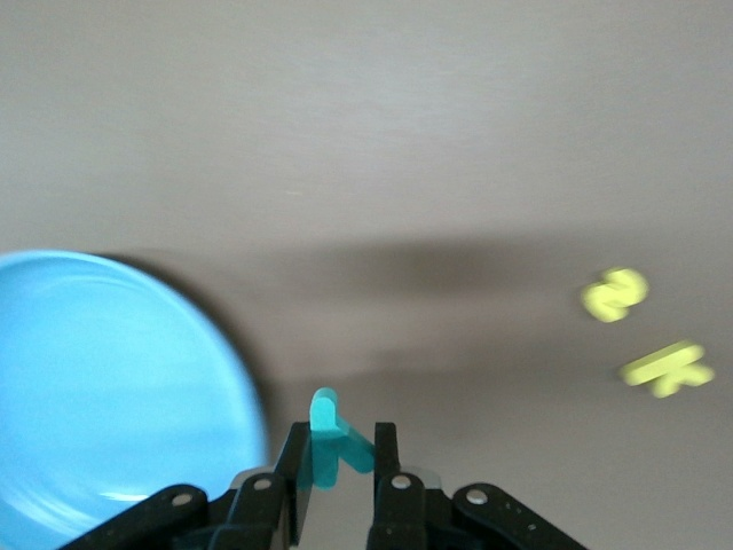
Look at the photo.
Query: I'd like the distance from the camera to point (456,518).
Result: 107 mm.
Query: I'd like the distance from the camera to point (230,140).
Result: 219 mm.
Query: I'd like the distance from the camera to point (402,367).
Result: 235 mm.
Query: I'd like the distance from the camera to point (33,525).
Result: 262 mm.
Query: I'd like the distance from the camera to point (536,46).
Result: 197 mm.
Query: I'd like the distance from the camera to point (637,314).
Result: 218 mm.
